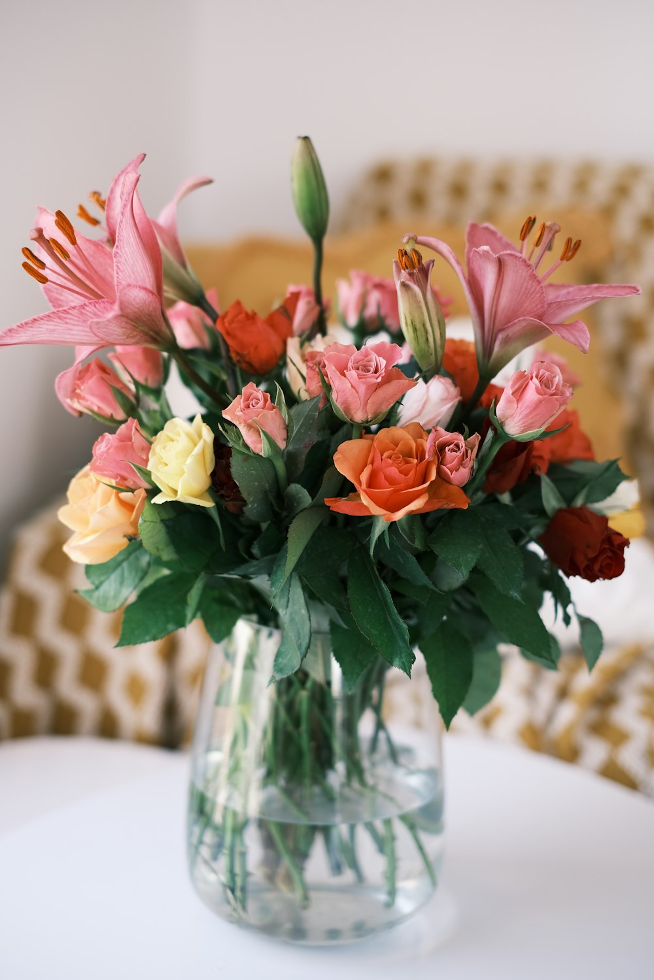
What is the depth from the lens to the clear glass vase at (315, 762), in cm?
66.6
